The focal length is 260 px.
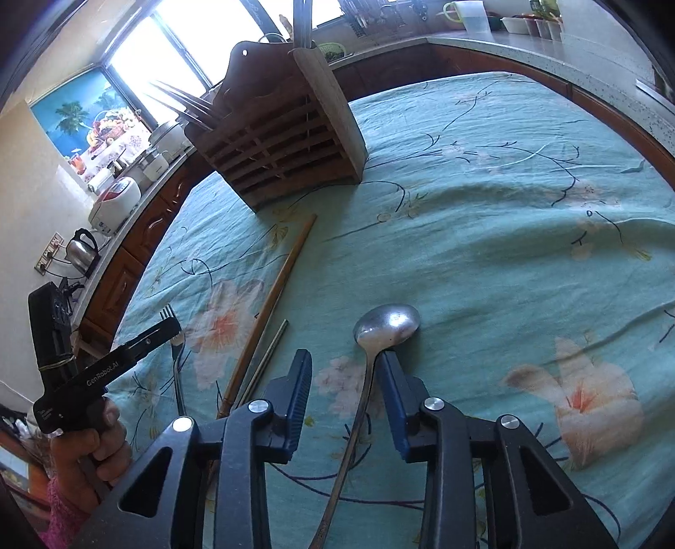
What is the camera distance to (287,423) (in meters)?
0.07

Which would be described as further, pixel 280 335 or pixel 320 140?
pixel 320 140

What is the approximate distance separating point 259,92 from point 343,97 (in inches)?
3.16

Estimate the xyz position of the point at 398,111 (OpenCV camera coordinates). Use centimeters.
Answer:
(7.5, -24.3, 28.9)

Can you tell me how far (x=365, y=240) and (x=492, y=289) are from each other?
9.2cm

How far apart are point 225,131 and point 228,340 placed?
0.19 metres

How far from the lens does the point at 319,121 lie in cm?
17.9

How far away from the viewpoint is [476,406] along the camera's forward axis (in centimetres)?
9.2

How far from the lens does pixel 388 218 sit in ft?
0.58

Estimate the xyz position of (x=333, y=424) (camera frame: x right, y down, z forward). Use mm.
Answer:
(-5, 66, 116)

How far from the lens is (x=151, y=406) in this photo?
18.2cm

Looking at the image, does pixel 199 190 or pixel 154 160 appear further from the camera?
pixel 154 160

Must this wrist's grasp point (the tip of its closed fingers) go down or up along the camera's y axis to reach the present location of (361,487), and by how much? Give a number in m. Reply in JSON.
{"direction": "down", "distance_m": 0.053}

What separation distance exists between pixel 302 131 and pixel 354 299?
149 mm

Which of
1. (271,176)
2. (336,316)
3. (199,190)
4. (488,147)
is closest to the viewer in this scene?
(336,316)

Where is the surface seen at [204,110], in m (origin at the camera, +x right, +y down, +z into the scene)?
(-0.150, -0.194, 0.202)

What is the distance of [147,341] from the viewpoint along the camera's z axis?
0.564 ft

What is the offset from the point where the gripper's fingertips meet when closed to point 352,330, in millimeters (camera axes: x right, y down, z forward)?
(4, -14, 13)

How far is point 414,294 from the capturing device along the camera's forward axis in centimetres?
13.7

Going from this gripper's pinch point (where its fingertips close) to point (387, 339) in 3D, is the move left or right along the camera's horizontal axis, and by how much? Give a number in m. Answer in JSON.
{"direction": "right", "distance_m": 0.020}

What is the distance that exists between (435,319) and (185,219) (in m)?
0.48

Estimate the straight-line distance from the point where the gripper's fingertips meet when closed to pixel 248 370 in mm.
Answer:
70

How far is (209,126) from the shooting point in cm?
20.1

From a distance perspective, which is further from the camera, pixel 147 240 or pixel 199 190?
pixel 147 240

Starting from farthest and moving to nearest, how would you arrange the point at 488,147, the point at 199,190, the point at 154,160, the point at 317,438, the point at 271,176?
the point at 154,160 → the point at 199,190 → the point at 271,176 → the point at 488,147 → the point at 317,438

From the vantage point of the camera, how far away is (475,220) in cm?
14.4

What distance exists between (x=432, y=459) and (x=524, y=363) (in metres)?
0.06
